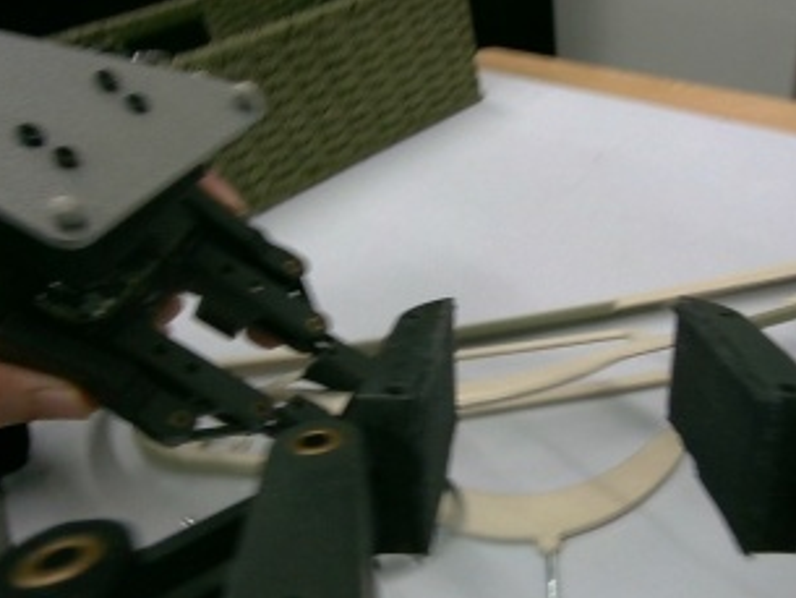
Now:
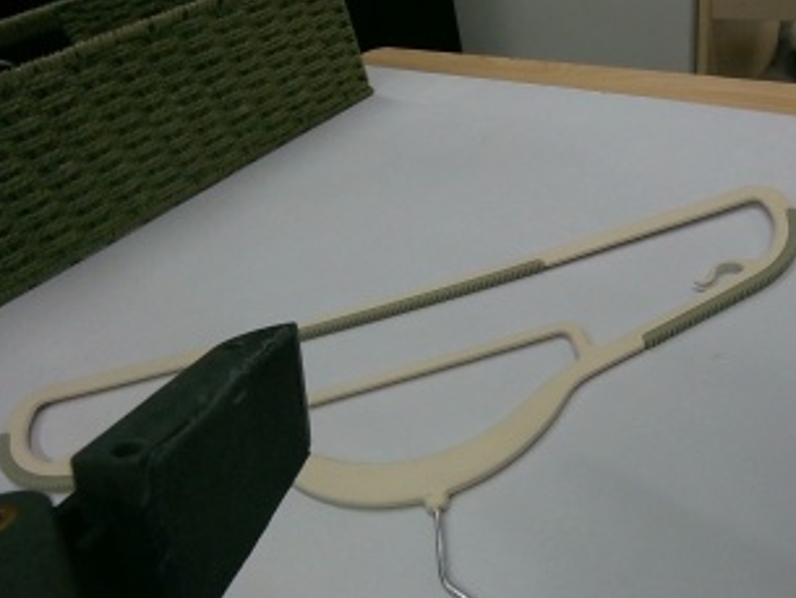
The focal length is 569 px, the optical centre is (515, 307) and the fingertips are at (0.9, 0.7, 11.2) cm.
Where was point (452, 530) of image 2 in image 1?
[563, 574]
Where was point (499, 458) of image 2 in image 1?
[613, 507]
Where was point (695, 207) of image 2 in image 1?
out of view
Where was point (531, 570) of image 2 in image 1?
out of view
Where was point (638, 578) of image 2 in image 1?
out of view
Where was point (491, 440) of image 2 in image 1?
[604, 485]
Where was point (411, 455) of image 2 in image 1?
[523, 489]
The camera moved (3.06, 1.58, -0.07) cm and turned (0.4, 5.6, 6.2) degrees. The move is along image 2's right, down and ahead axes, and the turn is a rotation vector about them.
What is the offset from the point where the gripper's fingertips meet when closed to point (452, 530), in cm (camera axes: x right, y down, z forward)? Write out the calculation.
In image 1: (563, 574)
Lens distortion: small
Corrected for the turn = (563, 574) rotated by (-0.4, -5.6, -6.2) degrees = (536, 574)
Parallax in x = 536 - 452 = 84 px
Pixels from centre = 536 - 515 = 21 px
Depth = (focal length * move right - pixels from centre * move ahead) / parallax = (569 * 3.06 - 21 * (-0.07)) / 84 = (1741.14 - (-1.47)) / 84 = 1742.61 / 84 = 20.7 cm
Right of the camera = (x - centre x) * depth / focal length = (452 - 515) * 20.7 / 569 = -2.3 cm
Down from the camera = (y - centre y) * depth / focal length = (530 - 307) * 20.7 / 569 = 8.1 cm
From the fingertips = (right, down, depth) - fingertips = (-2.3, 8.1, 20.7) - (0.9, 0.7, 11.2) = (-3.2, 7.4, 9.5) cm
Is that point where the fingertips would close? no
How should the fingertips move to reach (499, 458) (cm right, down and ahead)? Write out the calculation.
In image 1: (613, 507)
Lens distortion: small
Corrected for the turn = (613, 507) rotated by (-0.4, -5.6, -6.2) degrees = (578, 500)
Parallax in x = 578 - 499 = 79 px
Pixels from centre = 578 - 515 = 63 px
Depth = (focal length * move right - pixels from centre * move ahead) / parallax = (569 * 3.06 - 63 * (-0.07)) / 79 = (1741.14 - (-4.41)) / 79 = 1745.55 / 79 = 22.1 cm
Right of the camera = (x - centre x) * depth / focal length = (499 - 515) * 22.1 / 569 = -0.6 cm
Down from the camera = (y - centre y) * depth / focal length = (458 - 307) * 22.1 / 569 = 5.9 cm
From the fingertips = (right, down, depth) - fingertips = (-0.6, 5.9, 22.1) - (0.9, 0.7, 11.2) = (-1.5, 5.2, 10.9) cm
Is that point where the fingertips would close? no
